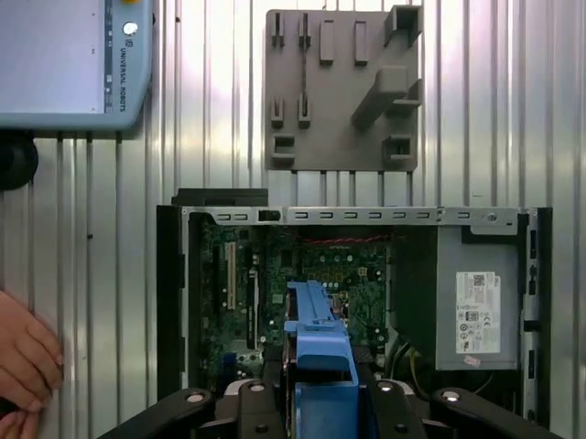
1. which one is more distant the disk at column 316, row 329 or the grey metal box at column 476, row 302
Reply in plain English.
Of the disk at column 316, row 329 and the grey metal box at column 476, row 302, the more remote from the camera is the grey metal box.
